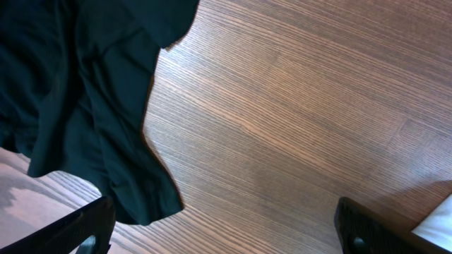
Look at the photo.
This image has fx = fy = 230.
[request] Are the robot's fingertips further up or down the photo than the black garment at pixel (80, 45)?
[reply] Down
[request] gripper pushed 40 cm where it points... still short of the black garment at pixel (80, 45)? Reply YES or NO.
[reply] NO
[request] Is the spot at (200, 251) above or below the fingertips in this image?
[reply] Below
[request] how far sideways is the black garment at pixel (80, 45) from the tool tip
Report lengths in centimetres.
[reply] Left by 16.8 cm
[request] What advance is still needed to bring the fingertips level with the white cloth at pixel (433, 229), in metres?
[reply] 0.123 m
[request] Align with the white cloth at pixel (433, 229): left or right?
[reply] Right
